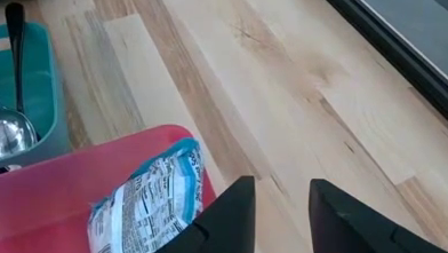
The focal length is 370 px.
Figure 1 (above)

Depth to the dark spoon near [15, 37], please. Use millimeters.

354 millimeters

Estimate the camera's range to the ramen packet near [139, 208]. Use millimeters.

235 millimeters

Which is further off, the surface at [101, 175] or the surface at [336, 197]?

the surface at [101, 175]

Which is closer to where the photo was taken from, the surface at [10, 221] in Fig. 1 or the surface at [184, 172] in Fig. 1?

the surface at [184, 172] in Fig. 1

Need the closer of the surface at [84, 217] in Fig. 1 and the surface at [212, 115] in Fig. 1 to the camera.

the surface at [84, 217] in Fig. 1

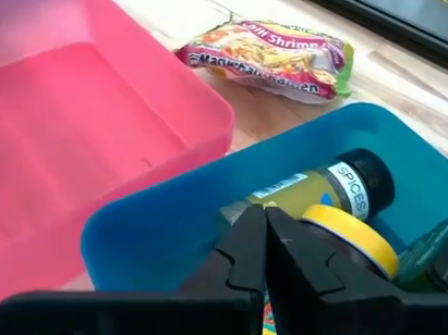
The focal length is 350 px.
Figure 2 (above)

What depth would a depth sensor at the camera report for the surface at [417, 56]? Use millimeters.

372 millimeters

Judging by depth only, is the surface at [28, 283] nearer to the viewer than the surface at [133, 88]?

yes

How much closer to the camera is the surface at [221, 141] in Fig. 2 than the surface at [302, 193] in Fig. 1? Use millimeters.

112 millimeters

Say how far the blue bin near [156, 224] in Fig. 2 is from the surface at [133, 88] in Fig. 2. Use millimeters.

173 millimeters

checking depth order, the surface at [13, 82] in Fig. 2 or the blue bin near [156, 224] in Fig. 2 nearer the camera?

the blue bin near [156, 224] in Fig. 2

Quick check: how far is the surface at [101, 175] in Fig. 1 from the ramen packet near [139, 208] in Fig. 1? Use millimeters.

65 millimeters

